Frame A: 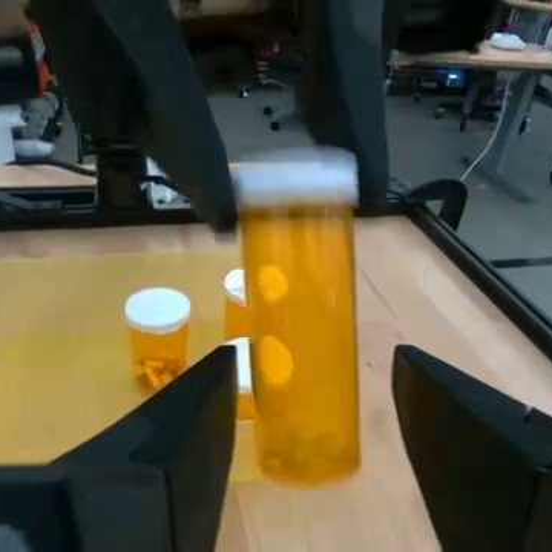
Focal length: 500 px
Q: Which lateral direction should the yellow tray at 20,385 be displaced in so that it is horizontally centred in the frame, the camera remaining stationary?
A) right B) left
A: A)
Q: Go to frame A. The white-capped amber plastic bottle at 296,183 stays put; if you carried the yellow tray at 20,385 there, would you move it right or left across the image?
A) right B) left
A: A)
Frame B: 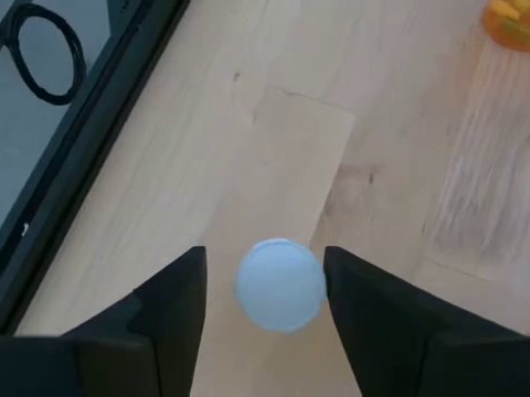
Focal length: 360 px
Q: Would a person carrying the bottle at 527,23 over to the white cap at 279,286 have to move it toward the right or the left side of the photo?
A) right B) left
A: B)
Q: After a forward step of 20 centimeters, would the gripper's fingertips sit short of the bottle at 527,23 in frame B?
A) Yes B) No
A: B)
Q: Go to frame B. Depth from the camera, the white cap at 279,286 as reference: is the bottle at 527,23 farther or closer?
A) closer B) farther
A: B)
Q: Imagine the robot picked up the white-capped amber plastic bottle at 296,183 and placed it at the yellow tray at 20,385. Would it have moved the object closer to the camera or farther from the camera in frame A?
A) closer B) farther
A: B)
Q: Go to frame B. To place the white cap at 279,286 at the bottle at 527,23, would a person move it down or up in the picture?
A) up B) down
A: A)
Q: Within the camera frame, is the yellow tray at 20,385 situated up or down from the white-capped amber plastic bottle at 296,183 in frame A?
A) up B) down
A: B)
